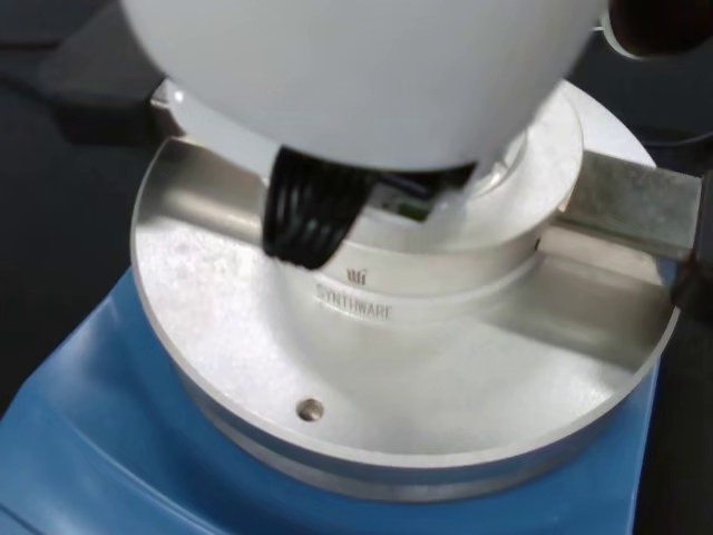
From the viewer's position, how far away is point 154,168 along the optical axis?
18.5cm

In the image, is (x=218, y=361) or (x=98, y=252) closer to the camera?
(x=218, y=361)

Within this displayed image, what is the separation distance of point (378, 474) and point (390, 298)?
38mm

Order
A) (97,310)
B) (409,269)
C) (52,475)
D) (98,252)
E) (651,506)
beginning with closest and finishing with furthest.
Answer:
(409,269)
(52,475)
(97,310)
(651,506)
(98,252)

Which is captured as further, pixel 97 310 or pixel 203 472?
pixel 97 310

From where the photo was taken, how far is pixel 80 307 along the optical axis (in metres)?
0.270

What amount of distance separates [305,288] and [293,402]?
28 mm

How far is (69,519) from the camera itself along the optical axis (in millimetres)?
163

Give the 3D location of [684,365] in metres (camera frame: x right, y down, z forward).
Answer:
(0.121, 0.036, 0.255)

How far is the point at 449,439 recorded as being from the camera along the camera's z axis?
14.2 centimetres

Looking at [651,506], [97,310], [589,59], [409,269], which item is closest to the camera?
[409,269]

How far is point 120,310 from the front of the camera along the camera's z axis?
19.9cm

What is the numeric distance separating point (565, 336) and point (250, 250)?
0.078m

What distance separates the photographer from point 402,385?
14.9 cm

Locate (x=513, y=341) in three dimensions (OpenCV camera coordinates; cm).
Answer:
(3.5, 1.7, 15.6)

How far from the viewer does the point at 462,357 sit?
15.3 cm

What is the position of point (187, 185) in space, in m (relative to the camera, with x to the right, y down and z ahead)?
(-0.046, -0.022, 0.181)

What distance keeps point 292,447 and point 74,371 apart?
2.99 inches

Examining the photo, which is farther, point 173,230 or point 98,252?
point 98,252

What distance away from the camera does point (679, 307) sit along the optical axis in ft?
0.494

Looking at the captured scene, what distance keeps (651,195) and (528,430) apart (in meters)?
0.059

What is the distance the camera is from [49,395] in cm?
18.1

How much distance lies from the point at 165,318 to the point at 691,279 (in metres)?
0.116
